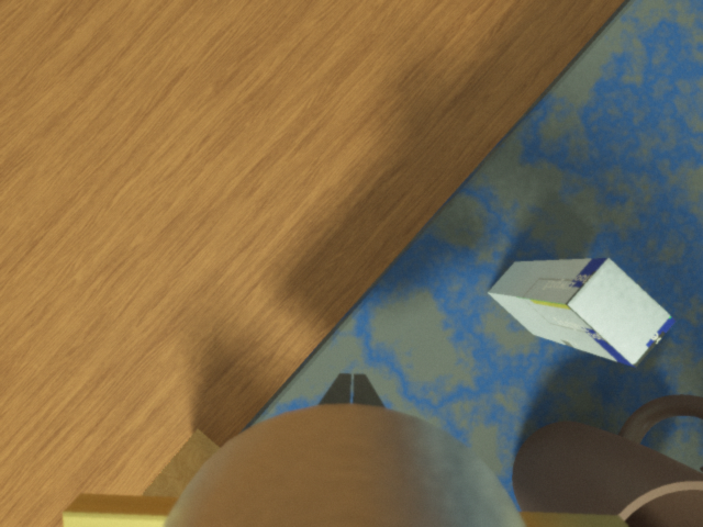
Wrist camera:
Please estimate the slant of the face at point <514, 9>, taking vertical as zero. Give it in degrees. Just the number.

90

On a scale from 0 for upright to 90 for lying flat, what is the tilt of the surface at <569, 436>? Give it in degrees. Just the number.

8

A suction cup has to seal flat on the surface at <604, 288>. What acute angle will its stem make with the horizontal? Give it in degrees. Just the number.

90

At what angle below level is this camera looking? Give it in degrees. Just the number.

87

